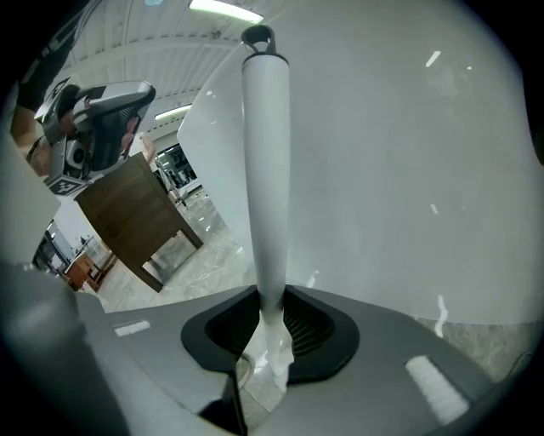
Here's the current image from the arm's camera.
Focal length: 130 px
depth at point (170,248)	1037 mm.
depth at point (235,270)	571 mm.
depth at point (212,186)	360 mm.
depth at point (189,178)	4396 mm.
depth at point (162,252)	1034 mm.
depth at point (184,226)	733 mm.
